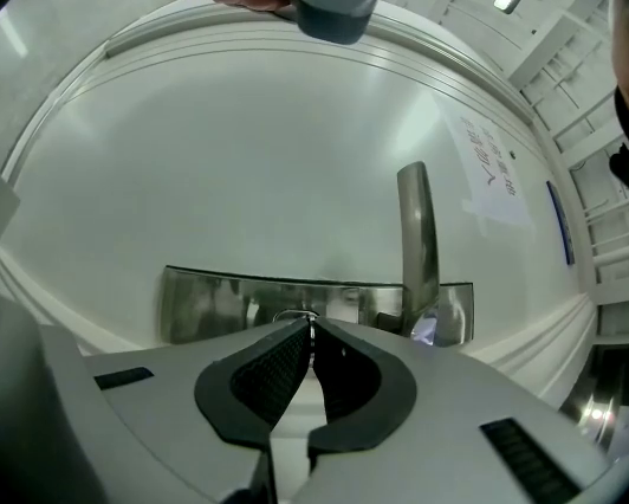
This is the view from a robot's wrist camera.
Find the depth of the silver lever handle located at (x=417, y=240). Measure in inches. No need to be exact. Tell me briefly. Answer: About 4 in.
Which one is more in the foreground, pixel (x=367, y=107) or the brushed-metal lock plate located at (x=209, y=304)? Tell me briefly. Answer: The closer one is the brushed-metal lock plate located at (x=209, y=304).
Which one is farther, camera-wise: pixel (x=344, y=123) or pixel (x=238, y=218)? Tell me briefly. Answer: Pixel (x=344, y=123), by depth.
Range to pixel (x=467, y=285)? Measure in inches. No need to be exact. Tell me briefly. Answer: Pixel (x=467, y=285) sits about 7 in away.
From the camera's point of view, is pixel (x=363, y=221) more than 4 in away? Answer: Yes.
How far does the camera sit from pixel (x=196, y=136)? Measure in inches. No need to be exact. Tell me briefly. Answer: I'd estimate 6 in.
Any idea how far the brushed-metal lock plate located at (x=209, y=304) is from pixel (x=344, y=123)? Measure in inches. No need to be exact. Tell me briefly. Answer: The distance is about 10 in.
How long would a straight line from pixel (x=467, y=285) to the silver lever handle located at (x=417, y=240) be? Measure in inches. No need to be exact. Tell me briefly. Answer: Estimated: 5 in.
